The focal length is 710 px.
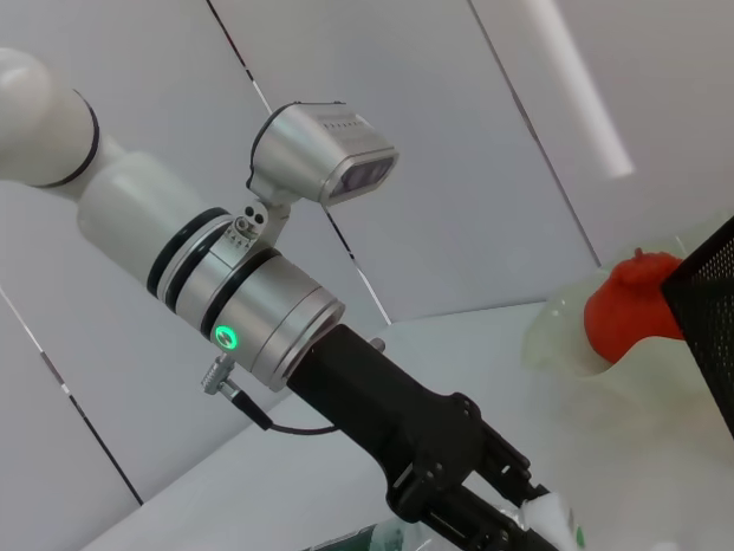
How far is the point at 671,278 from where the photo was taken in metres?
0.340

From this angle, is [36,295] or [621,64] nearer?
[621,64]

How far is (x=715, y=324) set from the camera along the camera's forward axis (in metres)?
0.322

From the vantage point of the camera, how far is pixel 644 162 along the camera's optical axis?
1.945 ft

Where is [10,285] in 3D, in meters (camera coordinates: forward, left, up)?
(0.836, 0.410, -0.012)

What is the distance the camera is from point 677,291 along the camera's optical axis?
0.331 meters

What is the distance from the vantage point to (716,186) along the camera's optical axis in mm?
555

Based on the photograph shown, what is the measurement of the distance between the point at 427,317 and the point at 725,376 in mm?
626

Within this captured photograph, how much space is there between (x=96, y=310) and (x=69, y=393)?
102 millimetres

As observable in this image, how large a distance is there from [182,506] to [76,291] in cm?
29.2

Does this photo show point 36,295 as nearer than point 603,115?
No

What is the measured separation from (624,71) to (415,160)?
0.287 metres

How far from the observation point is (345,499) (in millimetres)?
567

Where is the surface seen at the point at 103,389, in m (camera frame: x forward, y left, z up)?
(0.878, 0.319, -0.138)

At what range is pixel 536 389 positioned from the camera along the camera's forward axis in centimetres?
57.3

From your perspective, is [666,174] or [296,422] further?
[296,422]

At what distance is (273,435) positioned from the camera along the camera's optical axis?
0.821 meters

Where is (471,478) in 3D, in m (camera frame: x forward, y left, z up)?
(0.492, -0.072, -0.140)

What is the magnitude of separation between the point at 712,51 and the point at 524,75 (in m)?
0.169

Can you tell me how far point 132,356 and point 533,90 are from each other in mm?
571

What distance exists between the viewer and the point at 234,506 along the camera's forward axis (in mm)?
680
